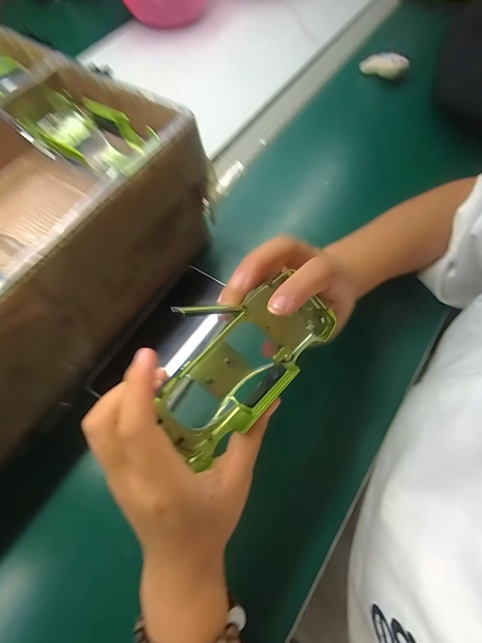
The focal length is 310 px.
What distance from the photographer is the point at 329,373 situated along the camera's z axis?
0.436 meters

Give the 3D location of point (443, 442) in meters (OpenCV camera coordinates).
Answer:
(0.141, 0.084, 0.215)

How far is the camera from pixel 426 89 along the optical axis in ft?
1.920

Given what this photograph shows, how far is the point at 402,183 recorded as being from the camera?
2.789ft

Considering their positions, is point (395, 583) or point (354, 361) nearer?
point (395, 583)

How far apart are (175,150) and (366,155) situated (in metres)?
0.679

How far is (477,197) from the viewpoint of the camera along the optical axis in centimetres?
28.0

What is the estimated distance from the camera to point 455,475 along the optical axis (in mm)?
203

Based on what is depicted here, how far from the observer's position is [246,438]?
18.7 cm

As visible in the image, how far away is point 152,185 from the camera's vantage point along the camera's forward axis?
0.803 feet

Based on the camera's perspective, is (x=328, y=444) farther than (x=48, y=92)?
Yes

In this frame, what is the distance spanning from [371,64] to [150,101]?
434 mm

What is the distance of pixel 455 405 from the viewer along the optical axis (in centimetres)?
22.1

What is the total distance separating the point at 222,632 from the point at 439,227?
1.175 feet

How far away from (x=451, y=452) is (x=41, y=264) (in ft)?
0.970

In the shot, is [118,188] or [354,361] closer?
[118,188]

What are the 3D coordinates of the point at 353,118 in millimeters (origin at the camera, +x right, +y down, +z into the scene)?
(233, -421, 642)

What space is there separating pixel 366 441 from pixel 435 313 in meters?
0.200

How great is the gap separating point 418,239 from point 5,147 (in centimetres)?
39.0

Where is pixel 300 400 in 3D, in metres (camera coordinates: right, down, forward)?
(0.088, 0.117, 0.456)

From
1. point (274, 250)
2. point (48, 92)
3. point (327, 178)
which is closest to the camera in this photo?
point (274, 250)

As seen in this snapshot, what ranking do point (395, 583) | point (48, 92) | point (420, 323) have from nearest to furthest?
point (395, 583) < point (48, 92) < point (420, 323)

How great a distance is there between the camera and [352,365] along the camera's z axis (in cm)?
42.2
